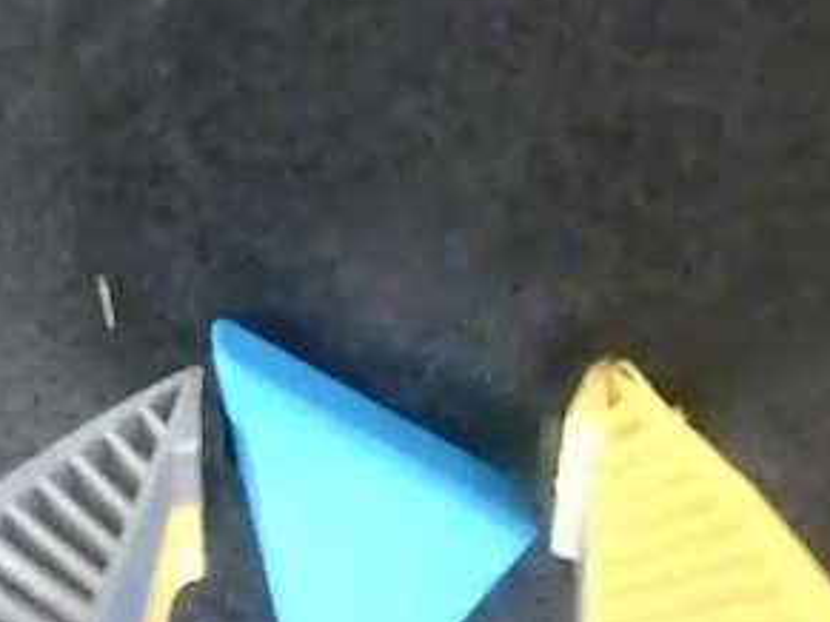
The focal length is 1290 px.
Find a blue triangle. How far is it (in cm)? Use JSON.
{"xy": [363, 554], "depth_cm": 11.2}
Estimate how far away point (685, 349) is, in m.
0.112
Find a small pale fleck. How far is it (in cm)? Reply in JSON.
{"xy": [104, 295], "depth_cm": 11.0}
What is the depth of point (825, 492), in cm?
11.8
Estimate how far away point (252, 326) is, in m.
0.111
